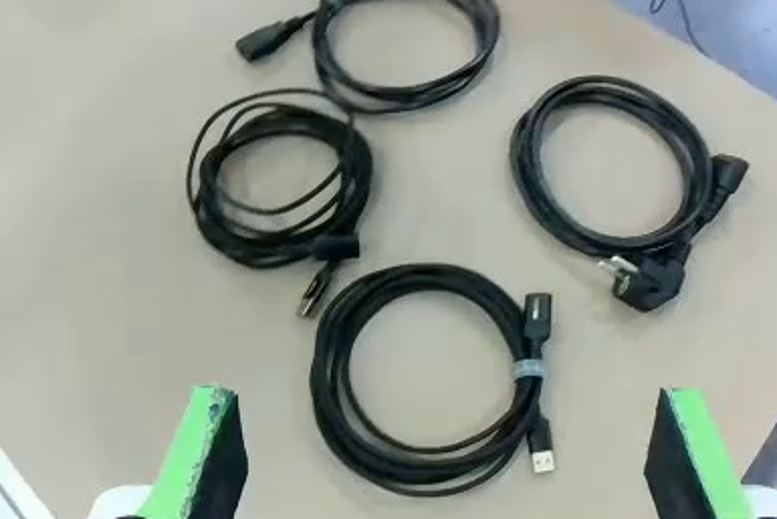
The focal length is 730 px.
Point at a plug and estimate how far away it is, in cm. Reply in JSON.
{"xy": [650, 283], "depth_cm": 46.0}
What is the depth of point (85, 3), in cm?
64.2
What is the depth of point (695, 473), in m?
0.110
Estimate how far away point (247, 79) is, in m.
0.582
